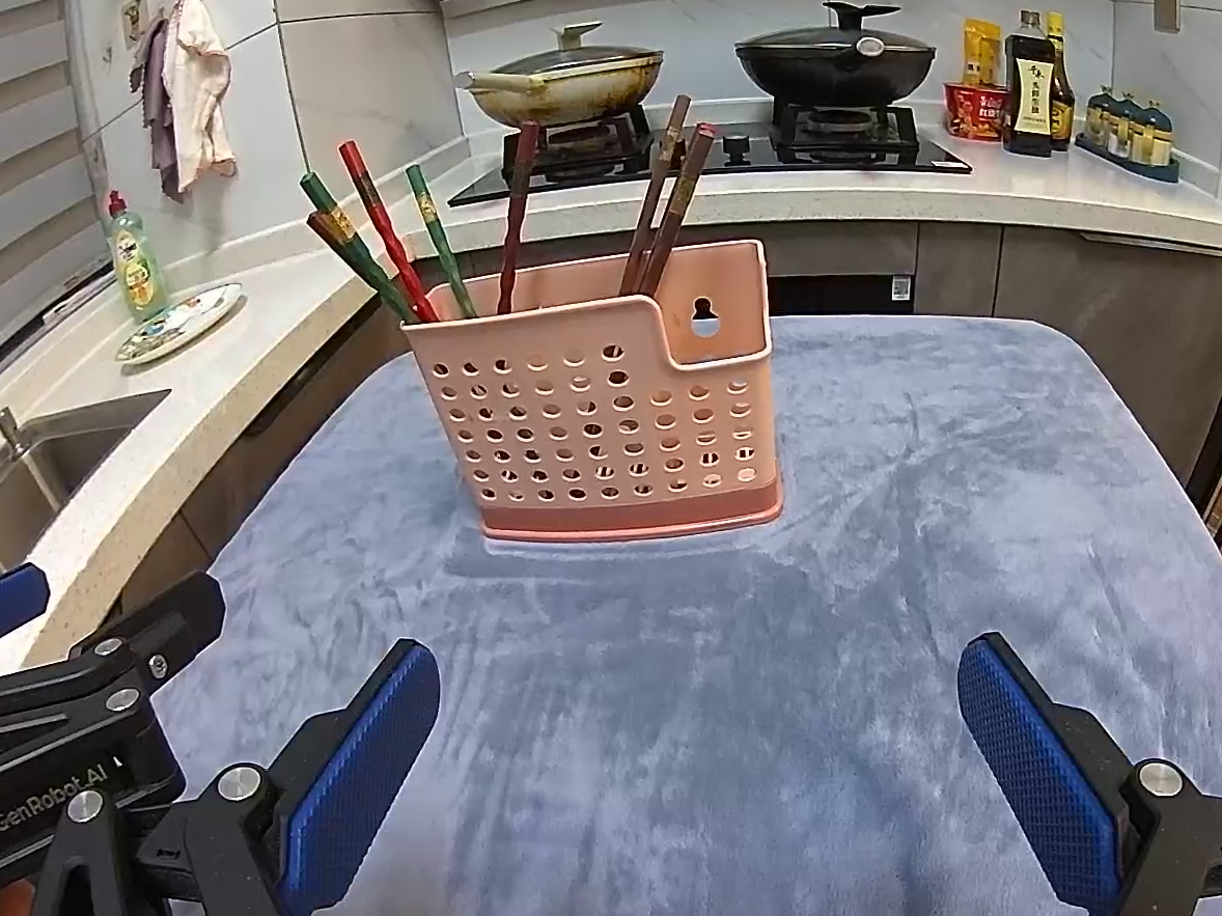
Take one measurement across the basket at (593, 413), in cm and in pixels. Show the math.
Physical span: about 15.9 cm
Edges: (580, 261), (612, 539)
Apparent span = sqrt((612 - 580)^2 + (539 - 261)^2) = 280 px
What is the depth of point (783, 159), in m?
0.846
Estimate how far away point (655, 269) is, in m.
0.280
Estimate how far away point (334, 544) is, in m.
0.390
